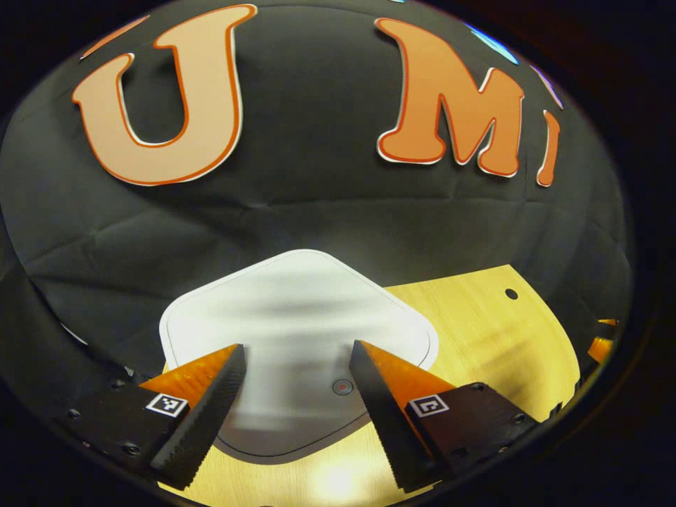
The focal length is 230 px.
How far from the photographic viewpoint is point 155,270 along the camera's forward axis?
0.35 meters

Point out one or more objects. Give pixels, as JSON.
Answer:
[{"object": "small round button", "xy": [342, 385]}, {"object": "lid", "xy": [296, 310]}]

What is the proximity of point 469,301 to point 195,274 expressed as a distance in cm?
62.4

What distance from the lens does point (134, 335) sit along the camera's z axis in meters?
0.39

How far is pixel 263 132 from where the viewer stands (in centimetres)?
23.3

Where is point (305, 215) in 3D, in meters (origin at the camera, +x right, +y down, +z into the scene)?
(-0.051, -0.068, 0.349)

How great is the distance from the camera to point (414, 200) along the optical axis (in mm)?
370

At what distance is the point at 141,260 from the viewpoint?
32.0cm

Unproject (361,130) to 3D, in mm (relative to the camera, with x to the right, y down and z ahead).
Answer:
(39, -183, 257)

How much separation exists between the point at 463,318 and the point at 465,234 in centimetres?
21.7

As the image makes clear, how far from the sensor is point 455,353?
0.36 meters

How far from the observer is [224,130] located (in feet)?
0.68

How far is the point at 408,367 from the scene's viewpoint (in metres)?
0.11

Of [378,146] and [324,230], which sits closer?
[378,146]

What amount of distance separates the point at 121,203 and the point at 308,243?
35.5 centimetres

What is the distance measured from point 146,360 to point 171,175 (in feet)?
2.25

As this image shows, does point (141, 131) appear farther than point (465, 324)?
No

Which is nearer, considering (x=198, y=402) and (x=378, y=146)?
(x=198, y=402)
